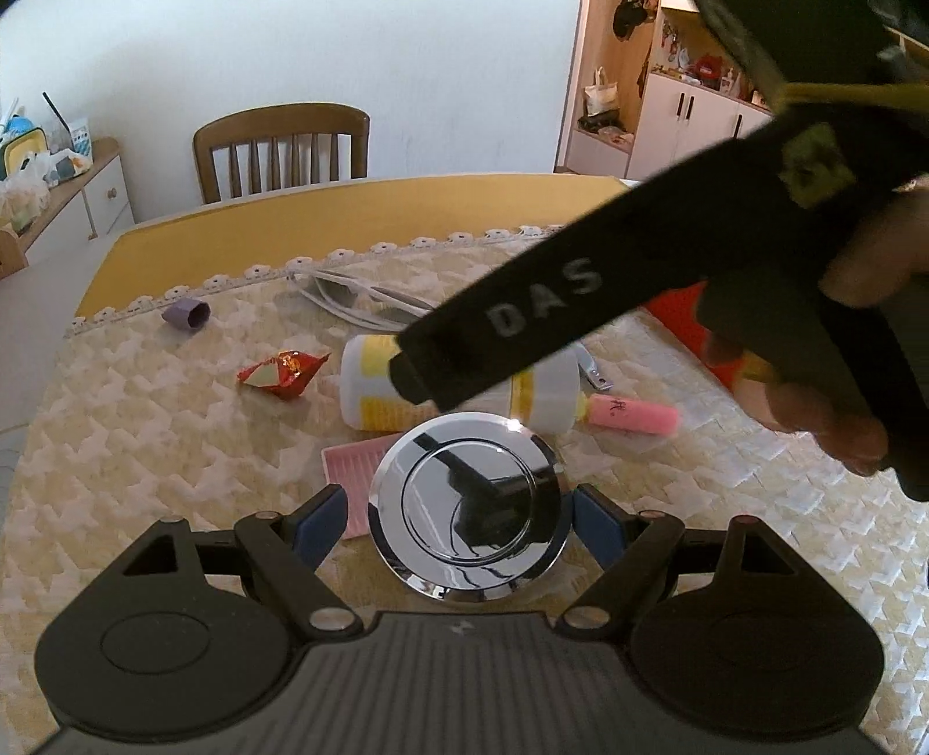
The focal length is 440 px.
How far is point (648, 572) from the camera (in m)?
0.072
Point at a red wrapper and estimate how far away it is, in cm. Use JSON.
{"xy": [285, 376], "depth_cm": 20.2}
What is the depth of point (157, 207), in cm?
84.0
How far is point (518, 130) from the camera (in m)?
1.143
